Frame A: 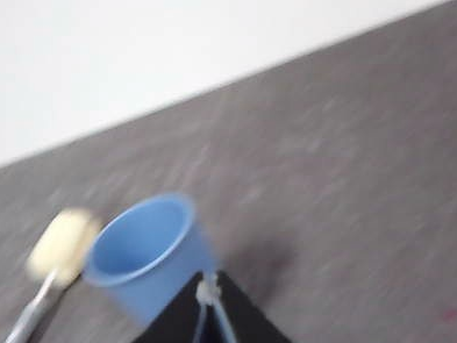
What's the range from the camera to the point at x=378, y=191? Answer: ~44.8 centimeters
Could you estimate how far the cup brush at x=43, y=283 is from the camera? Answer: ~51.2 centimeters
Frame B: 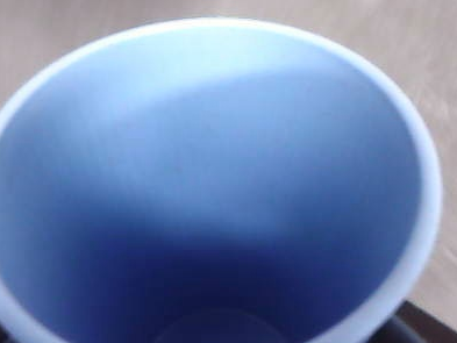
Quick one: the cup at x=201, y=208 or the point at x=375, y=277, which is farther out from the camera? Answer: the cup at x=201, y=208
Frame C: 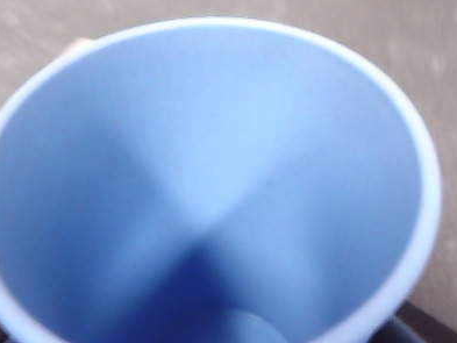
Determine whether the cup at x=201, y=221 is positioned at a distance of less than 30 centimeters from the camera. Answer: yes
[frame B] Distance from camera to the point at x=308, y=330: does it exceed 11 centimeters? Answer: yes
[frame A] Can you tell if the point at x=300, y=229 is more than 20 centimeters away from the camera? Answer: yes
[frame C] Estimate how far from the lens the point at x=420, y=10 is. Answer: ~49.6 centimeters
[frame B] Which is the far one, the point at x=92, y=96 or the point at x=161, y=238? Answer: the point at x=161, y=238
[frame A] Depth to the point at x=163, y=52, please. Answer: ~81.1 centimeters
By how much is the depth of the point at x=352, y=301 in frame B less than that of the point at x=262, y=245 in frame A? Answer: 34.0 centimeters
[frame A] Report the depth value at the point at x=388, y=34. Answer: ~69.7 centimeters
